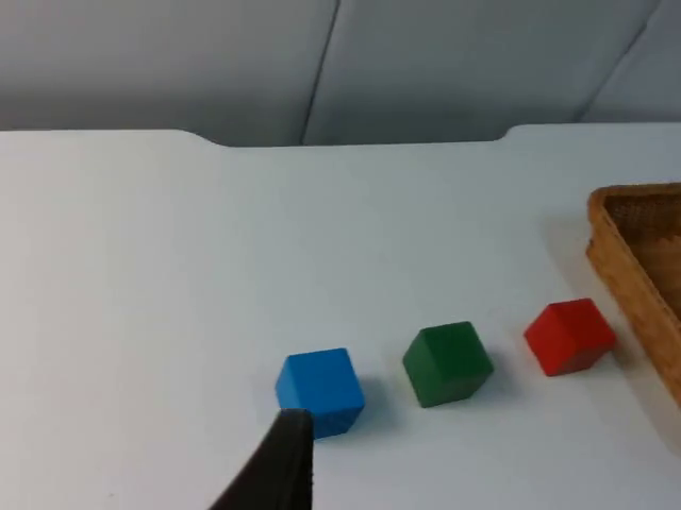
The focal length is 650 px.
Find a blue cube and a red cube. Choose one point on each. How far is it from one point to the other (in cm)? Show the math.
Blue cube: pixel (317, 381), depth ≈ 48.1 cm
Red cube: pixel (570, 335), depth ≈ 57.0 cm
Difference across the image ≈ 21.8 cm
Depth difference = 57.0 - 48.1 = 8.9 cm
Total distance = √(difference across the image² + depth difference²) = √(21.8² + 8.9²) = 23.5 cm
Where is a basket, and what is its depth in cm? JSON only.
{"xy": [625, 209], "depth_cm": 71.1}
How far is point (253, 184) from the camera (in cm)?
67.6
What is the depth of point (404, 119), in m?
0.84
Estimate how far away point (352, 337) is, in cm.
57.8
